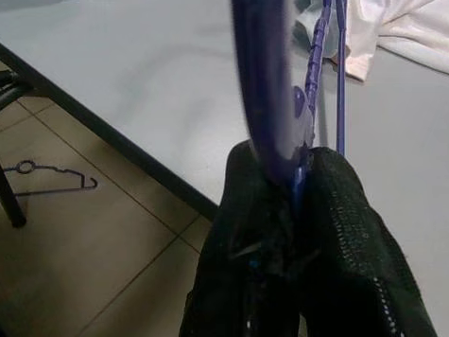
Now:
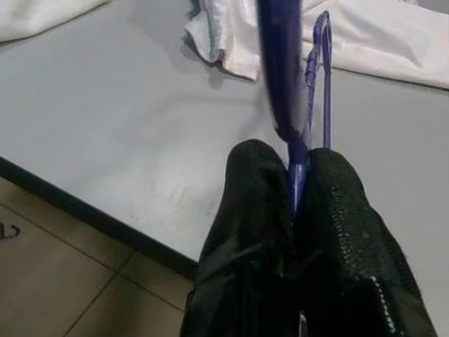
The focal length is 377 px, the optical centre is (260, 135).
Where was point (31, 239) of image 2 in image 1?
[106, 193]
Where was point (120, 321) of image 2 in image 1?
[178, 280]
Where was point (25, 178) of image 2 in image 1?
[151, 160]
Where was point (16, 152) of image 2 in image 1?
[144, 135]
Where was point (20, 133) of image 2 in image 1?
[147, 116]
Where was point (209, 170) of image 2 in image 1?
hidden
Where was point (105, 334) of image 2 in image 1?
[164, 289]
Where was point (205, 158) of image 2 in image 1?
hidden
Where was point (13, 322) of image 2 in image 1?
[87, 264]
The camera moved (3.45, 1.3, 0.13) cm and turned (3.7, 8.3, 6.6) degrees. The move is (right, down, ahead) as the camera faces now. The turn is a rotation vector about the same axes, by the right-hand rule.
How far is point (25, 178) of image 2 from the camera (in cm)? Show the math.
Same point in image 1: (151, 160)
Lens distortion: small
Corrected for the turn = (151, 160) rotated by (-3.7, -8.3, -6.6) degrees = (93, 203)
Shift in x = 93 - 25 = 68 px
Pixels from centre = 93 - 260 = -167 px
Depth = (focal length · move right - pixels from centre · move ahead) / shift = (377 · 3.45 - (-167) · 0.13) / 68 = (1300.65 - (-21.71)) / 68 = 1322.36 / 68 = 19.4 cm
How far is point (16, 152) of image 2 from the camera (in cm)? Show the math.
Same point in image 1: (144, 135)
Lens distortion: small
Corrected for the turn = (144, 135) rotated by (-3.7, -8.3, -6.6) degrees = (83, 178)
Shift in x = 83 - 16 = 67 px
Pixels from centre = 83 - 260 = -177 px
Depth = (focal length · move right - pixels from centre · move ahead) / shift = (377 · 3.45 - (-177) · 0.13) / 67 = (1300.65 - (-23.01)) / 67 = 1323.66 / 67 = 19.8 cm
